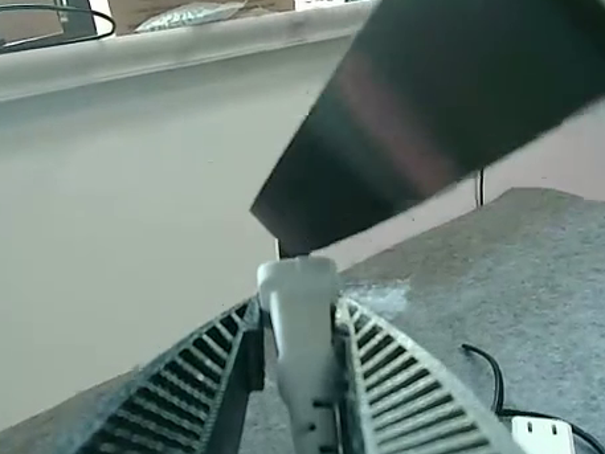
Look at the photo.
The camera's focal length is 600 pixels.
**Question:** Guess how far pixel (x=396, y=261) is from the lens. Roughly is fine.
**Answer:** 60 cm.

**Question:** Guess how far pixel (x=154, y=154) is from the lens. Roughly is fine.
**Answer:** 45 cm.

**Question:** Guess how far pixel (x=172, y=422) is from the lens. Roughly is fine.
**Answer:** 9 cm.

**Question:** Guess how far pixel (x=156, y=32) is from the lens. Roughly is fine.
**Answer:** 42 cm.

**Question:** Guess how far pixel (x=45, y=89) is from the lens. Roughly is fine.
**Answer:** 39 cm.

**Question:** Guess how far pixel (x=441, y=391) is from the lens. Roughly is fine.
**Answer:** 9 cm.

